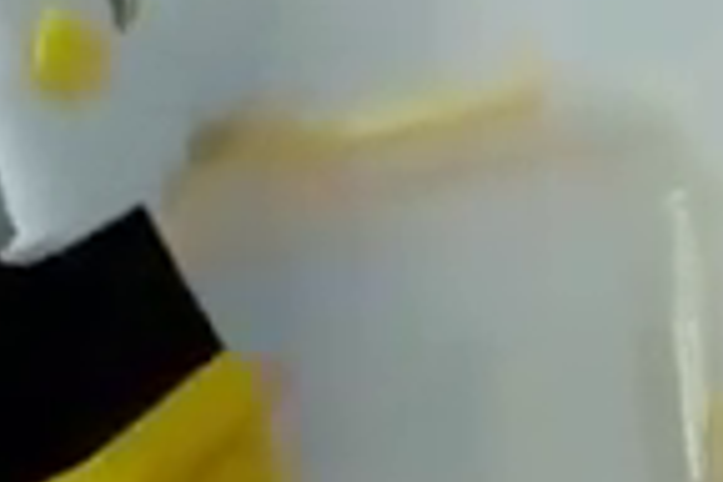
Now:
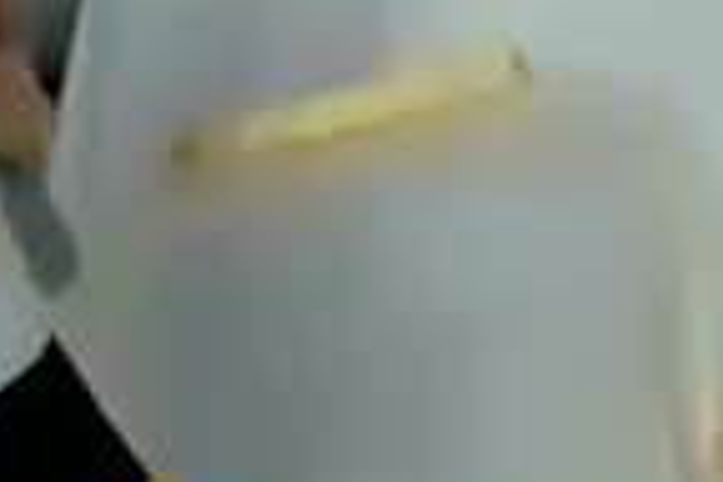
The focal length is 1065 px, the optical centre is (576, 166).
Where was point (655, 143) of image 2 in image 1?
[645, 180]
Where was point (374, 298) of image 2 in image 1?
[363, 324]
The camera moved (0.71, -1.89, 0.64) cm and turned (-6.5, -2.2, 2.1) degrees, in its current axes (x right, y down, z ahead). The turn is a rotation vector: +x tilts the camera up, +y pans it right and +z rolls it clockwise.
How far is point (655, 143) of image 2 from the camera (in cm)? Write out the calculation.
Same point in image 1: (645, 180)
Lens distortion: small
Corrected for the turn = (645, 180) rotated by (6.5, 2.2, -2.1) degrees = (685, 55)
Shift in y = 55 - 143 = -88 px
Pixels from centre = 55 - 166 = -111 px
Depth = (focal length · move down - pixels from centre · move ahead) / shift = (1065 · (-1.89) - (-111) · 0.64) / (-88) = (-2012.85 - (-71.04)) / (-88) = -1941.81 / (-88) = 22.1 cm
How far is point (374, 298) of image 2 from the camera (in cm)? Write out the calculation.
Same point in image 1: (363, 324)
Lens distortion: small
Corrected for the turn = (363, 324) rotated by (6.5, 2.2, -2.1) degrees = (411, 208)
Shift in y = 208 - 298 = -90 px
Pixels from centre = 208 - 166 = 42 px
Depth = (focal length · move down - pixels from centre · move ahead) / shift = (1065 · (-1.89) - 42 · 0.64) / (-90) = (-2012.85 - 26.88) / (-90) = -2039.73 / (-90) = 22.7 cm
